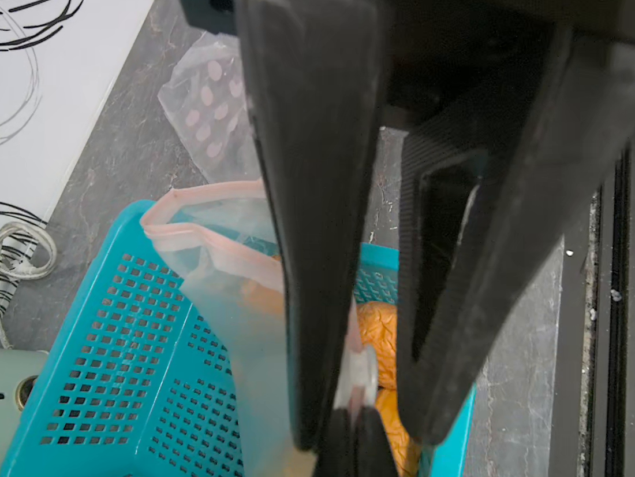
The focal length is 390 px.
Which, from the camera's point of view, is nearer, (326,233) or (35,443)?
(326,233)

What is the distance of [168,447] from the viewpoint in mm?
415

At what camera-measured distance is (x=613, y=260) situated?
11.67 inches

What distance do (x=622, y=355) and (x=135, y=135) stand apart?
656 mm

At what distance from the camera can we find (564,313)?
300 mm

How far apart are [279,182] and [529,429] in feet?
1.034

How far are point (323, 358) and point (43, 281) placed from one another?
65.5cm

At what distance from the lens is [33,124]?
0.614m

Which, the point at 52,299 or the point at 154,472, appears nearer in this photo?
the point at 154,472

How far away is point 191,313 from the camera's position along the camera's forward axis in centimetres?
45.4

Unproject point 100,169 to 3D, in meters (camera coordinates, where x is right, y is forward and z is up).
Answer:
(-0.331, 0.630, 0.102)

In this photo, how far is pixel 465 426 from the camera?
21.8 centimetres

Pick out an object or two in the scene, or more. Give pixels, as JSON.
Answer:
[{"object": "zipper bag", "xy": [218, 248]}]

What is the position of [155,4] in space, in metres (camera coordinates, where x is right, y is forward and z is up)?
(-0.295, 0.726, 0.406)

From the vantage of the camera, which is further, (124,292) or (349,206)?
(124,292)

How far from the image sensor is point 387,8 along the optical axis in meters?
0.054

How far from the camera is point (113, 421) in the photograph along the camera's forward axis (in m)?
0.411

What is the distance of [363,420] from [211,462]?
357 mm
